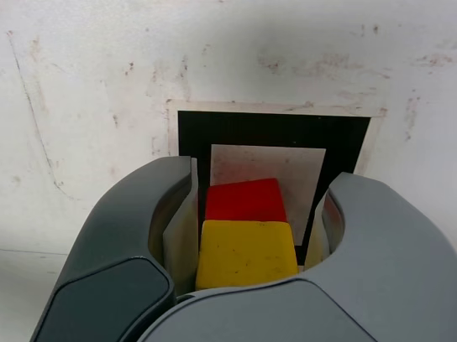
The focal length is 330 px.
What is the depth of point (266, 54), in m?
0.150
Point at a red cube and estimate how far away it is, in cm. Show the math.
Location: (256, 200)
Edges: (207, 200), (281, 200)
Span in pixels = 281 - 207 = 74 px
Actual span: about 4.0 cm
Depth = focal length * actual span / span in pixels = 330 * 4.0 / 74 = 17.8 cm
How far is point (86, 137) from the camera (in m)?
0.183
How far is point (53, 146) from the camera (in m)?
0.188
